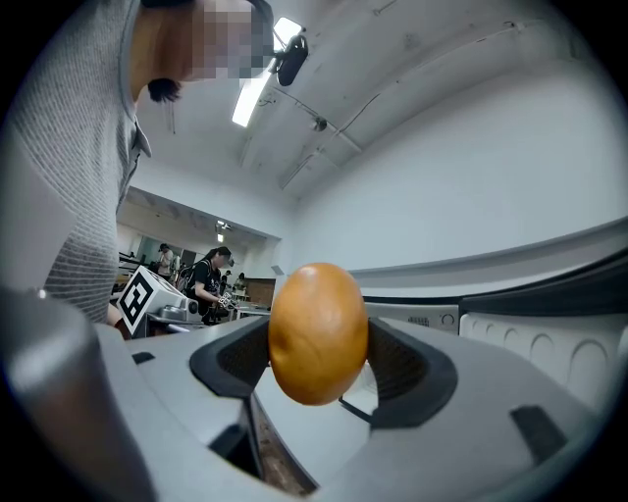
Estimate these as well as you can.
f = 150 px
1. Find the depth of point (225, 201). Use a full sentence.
From the viewpoint of this photo, point (225, 201) is 2.43 metres away.
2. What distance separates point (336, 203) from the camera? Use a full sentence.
The distance between the lens and point (336, 203) is 2.13 metres.
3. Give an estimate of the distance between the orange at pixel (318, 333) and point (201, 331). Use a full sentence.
A string stretched from the orange at pixel (318, 333) to point (201, 331) would measure 0.06 metres.
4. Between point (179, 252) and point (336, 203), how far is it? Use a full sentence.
The distance of point (336, 203) from point (179, 252) is about 5.35 metres.
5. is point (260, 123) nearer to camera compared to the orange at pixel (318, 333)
No.
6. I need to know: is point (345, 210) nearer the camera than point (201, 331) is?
No.
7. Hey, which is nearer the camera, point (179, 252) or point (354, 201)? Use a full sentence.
Out of point (179, 252) and point (354, 201), closest to the camera is point (354, 201).
